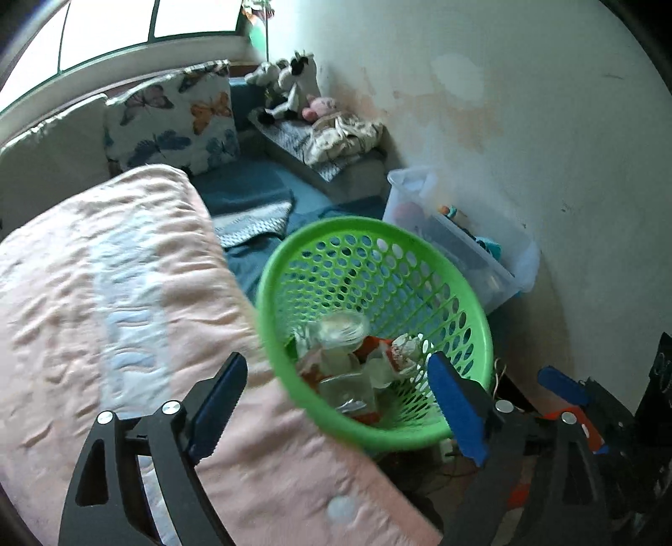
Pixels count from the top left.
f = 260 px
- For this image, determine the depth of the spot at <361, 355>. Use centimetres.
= 37.2
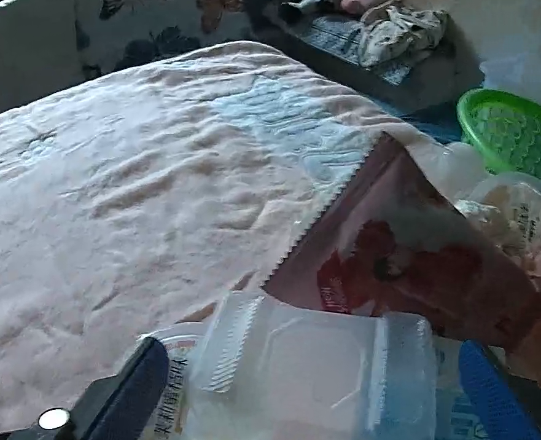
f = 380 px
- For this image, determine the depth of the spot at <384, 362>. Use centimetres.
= 10.6
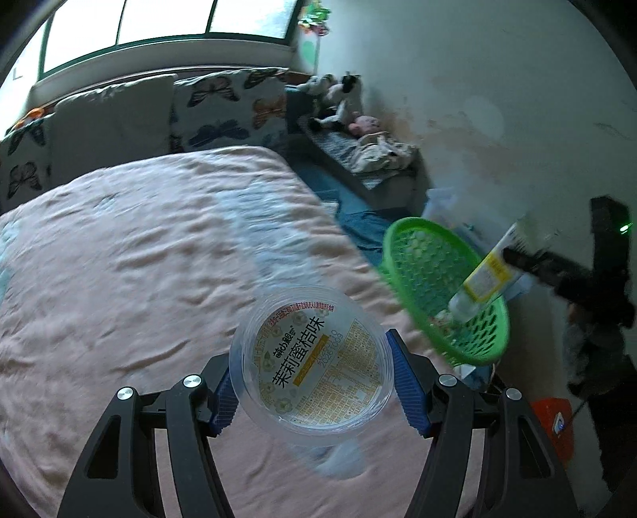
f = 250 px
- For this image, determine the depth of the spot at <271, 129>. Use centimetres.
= 100.5
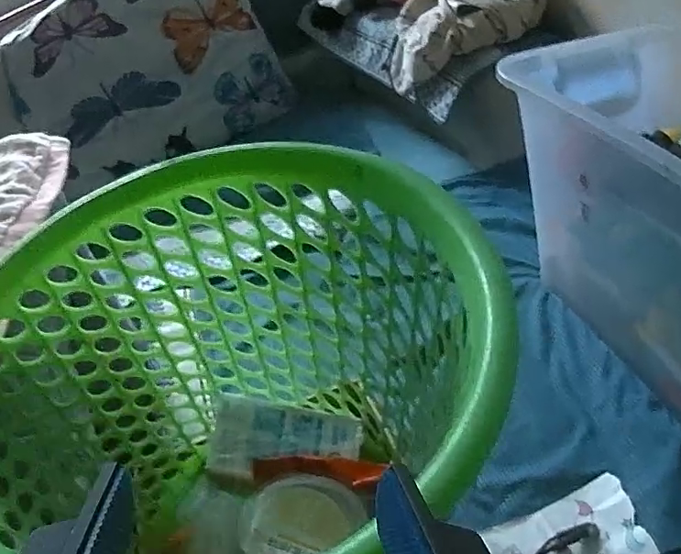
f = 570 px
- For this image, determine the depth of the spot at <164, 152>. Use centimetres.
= 113.2
